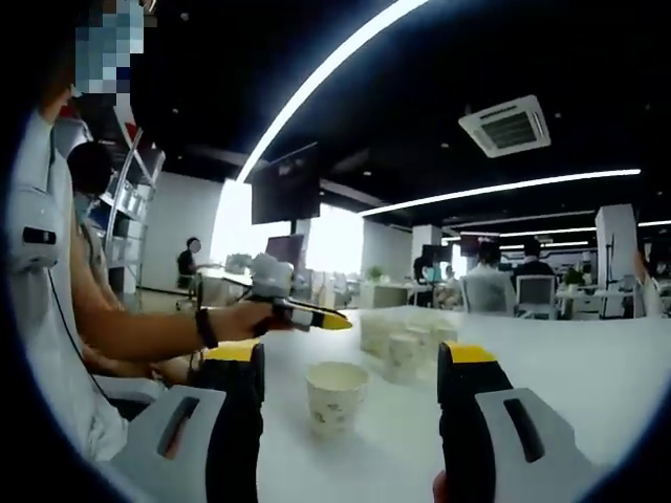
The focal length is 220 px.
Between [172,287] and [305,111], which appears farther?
[172,287]

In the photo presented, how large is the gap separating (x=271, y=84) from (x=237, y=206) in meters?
3.40

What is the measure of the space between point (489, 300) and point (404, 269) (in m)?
5.46

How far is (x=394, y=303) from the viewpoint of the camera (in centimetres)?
473.5

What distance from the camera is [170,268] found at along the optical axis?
3724mm

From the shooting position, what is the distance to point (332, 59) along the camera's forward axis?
1432mm

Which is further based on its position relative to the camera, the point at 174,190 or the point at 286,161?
the point at 174,190

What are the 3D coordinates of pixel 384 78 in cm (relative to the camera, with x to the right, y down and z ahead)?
(41.6, -187.2, 197.1)

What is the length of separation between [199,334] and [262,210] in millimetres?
1069

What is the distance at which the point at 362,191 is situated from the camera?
5.34m

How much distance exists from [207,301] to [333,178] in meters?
3.62

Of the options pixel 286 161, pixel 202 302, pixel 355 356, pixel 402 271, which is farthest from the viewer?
pixel 402 271

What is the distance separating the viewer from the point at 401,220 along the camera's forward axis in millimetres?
6569

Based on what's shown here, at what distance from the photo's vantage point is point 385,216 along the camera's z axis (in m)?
6.38

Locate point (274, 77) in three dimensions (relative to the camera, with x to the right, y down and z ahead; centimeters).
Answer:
(-86.6, -197.5, 197.4)

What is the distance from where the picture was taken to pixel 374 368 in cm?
40.9

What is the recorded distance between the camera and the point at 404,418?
227 mm

